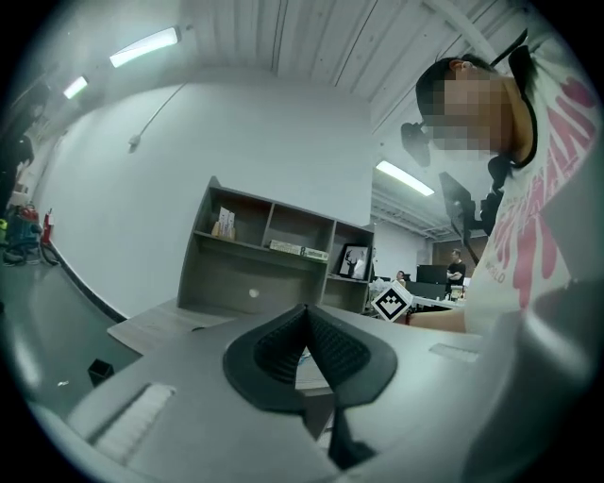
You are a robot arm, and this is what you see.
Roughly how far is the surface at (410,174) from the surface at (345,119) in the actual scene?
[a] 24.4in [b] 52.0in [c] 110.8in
[b] 52.0in
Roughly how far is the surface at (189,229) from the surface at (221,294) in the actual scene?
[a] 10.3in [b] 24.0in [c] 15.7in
[c] 15.7in
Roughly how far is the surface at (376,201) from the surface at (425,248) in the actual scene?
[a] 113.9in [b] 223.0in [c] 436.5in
[a] 113.9in
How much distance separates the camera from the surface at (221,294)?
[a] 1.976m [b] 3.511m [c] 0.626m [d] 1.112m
[c] 0.626m
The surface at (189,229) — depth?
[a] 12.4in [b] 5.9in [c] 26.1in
[c] 26.1in
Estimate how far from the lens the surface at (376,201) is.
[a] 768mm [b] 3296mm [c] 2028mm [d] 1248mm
[b] 3296mm
